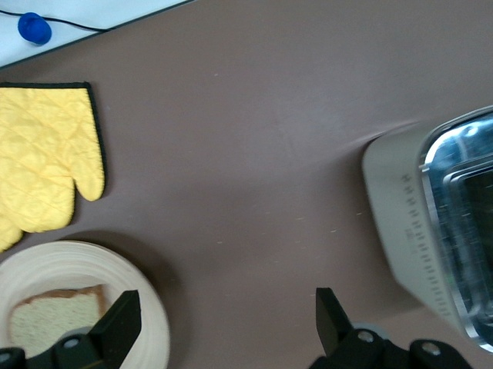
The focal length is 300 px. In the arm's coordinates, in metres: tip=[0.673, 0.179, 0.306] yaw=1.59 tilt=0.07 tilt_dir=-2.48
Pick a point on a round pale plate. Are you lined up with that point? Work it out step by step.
Round pale plate: at (43, 268)
Spot straight below the gripper: (247, 211)
Error right in the image: about -0.312 m
Error up in the image: about -0.082 m
Image right, in the arm's axes = (cos(yaw), sin(yaw)) = (cos(1.59), sin(1.59)) = (-0.019, 1.000)
Image up, in the arm's axes = (-sin(yaw), cos(yaw)) = (-1.000, -0.019)
Move = error right * image right + error up * image up = -0.312 * (-0.019, 1.000) + (-0.082) * (-1.000, -0.019) = (0.088, -0.310) m
Target = tip + move = (0.673, 0.179) + (0.088, -0.310) = (0.761, -0.131) m
Length of the move = sqrt(0.088^2 + (-0.310)^2) = 0.322 m
Lined up (within 0.02 m)? 0.322 >= 0.02, so no
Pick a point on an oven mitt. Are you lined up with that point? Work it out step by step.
Oven mitt: at (50, 150)
Spot straight below the gripper: (247, 211)
Error right in the image: about -0.299 m
Error up in the image: about 0.099 m
Image right, in the arm's axes = (cos(yaw), sin(yaw)) = (cos(1.59), sin(1.59)) = (-0.019, 1.000)
Image up, in the arm's axes = (-sin(yaw), cos(yaw)) = (-1.000, -0.019)
Move = error right * image right + error up * image up = -0.299 * (-0.019, 1.000) + 0.099 * (-1.000, -0.019) = (-0.093, -0.301) m
Target = tip + move = (0.673, 0.179) + (-0.093, -0.301) = (0.580, -0.122) m
Length of the move = sqrt((-0.093)^2 + (-0.301)^2) = 0.315 m
Lined up (within 0.02 m)? 0.315 >= 0.02, so no
